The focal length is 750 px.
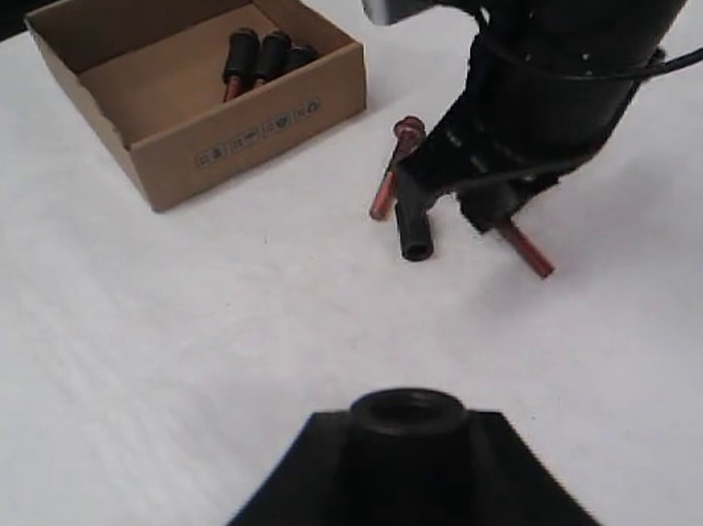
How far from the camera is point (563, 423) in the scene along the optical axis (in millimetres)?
345

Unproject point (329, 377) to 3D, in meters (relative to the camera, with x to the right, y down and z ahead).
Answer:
(-0.011, 0.056, 0.367)

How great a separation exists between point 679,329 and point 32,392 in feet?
1.05

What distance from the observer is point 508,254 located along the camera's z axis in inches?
15.97

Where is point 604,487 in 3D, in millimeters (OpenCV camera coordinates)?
(111, 99, 325)

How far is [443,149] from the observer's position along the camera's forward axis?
1.004 feet

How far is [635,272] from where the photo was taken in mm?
394

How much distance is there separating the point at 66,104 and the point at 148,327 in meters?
0.19

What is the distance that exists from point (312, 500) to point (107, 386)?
30.9cm

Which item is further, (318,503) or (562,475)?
(562,475)

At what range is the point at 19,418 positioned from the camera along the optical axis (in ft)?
1.20

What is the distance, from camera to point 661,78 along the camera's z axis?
1.593ft

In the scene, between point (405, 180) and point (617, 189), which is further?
point (617, 189)

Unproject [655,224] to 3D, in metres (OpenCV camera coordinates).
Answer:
(0.170, -0.022, 0.413)

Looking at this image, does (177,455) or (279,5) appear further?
(279,5)

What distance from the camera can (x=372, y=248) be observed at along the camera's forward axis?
41.4 cm

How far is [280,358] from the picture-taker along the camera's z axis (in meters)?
0.38

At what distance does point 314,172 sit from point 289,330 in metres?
0.11

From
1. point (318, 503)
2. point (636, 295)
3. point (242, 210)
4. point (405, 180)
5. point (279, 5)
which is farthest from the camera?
point (279, 5)

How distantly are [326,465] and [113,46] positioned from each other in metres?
0.48

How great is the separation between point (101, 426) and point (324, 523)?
0.30 metres

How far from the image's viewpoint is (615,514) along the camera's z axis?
12.51 inches

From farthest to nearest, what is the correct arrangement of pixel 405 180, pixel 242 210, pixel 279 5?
pixel 279 5
pixel 242 210
pixel 405 180
